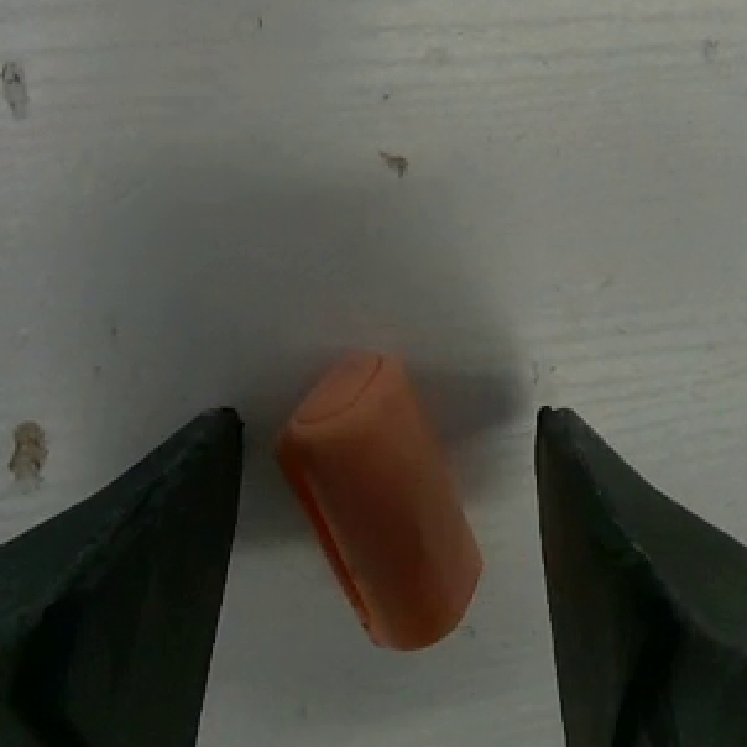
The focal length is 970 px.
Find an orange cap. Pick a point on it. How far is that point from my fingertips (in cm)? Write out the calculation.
Where the fingertips would meet: at (399, 414), depth ≈ 14.8 cm
Orange cap: at (364, 458), depth ≈ 13.6 cm
Forward = object depth − fingertip depth = 13.6 − 14.8 = -1.2 cm
Right of the fingertips ≈ -0.4 cm
Down from the fingertips ≈ 0.4 cm
Distance = √(forward² + right² + down²) = √((-1.2)² + (-0.4)² + 0.4²) = 1.3 cm
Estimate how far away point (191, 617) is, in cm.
10.9
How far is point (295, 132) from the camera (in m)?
0.142
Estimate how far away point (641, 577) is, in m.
0.082
